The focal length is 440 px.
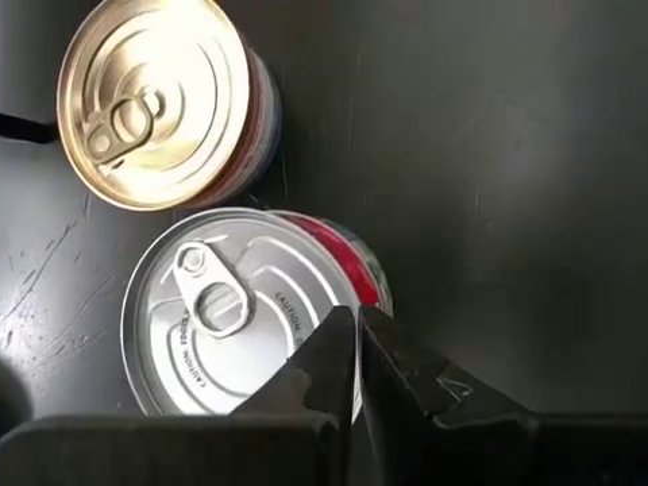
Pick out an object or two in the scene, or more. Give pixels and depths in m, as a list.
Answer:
- silver-topped can (234, 328): 0.127 m

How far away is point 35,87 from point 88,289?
0.374ft

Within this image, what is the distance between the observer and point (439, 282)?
0.18m

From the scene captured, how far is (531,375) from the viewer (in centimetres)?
17.4

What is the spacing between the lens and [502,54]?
0.17 metres

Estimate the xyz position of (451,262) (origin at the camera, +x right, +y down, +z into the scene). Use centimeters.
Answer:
(5.2, 0.8, 18.0)

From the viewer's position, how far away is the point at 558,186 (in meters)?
0.17

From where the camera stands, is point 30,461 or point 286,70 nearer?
point 30,461

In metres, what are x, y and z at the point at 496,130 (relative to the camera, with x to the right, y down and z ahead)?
(0.068, -0.044, 0.174)

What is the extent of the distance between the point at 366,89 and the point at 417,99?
22 millimetres

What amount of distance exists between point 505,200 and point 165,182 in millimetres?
132

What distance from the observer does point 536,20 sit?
168 millimetres

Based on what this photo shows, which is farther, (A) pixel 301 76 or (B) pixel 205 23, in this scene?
(A) pixel 301 76

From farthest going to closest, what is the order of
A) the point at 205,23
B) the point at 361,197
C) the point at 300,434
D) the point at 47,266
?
1. the point at 47,266
2. the point at 361,197
3. the point at 205,23
4. the point at 300,434

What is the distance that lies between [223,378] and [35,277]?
0.17 metres

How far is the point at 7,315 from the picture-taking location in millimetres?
245

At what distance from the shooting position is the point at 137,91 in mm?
169

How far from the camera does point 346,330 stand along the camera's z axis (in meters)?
0.09
